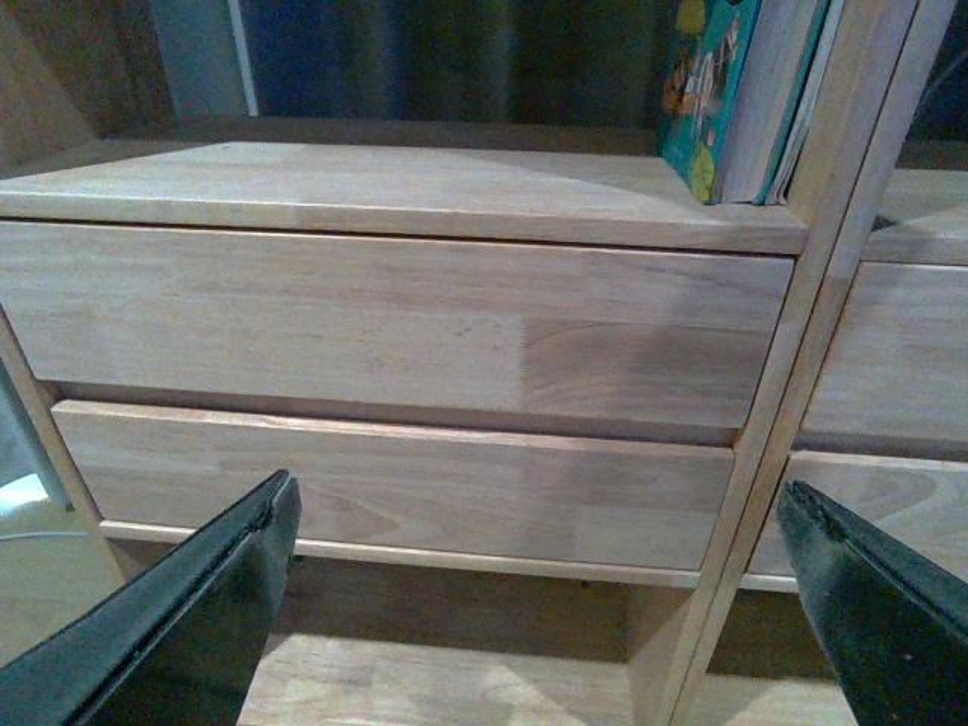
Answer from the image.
Q: Would you say the drawer fronts @ column 380, row 324 is left or right of the gripper?
A: left
Q: What's the horizontal offset of the teal book @ column 711, row 91 from the tool tip in this view, in cm?
A: right by 14.1 cm
Q: How far is it, along the gripper's heading, from the fingertips to the drawer fronts @ column 380, row 324, in cm?
A: 30.3 cm
Q: Distance of the teal book @ column 711, row 91 from the lens, in cm?
A: 39.1 cm
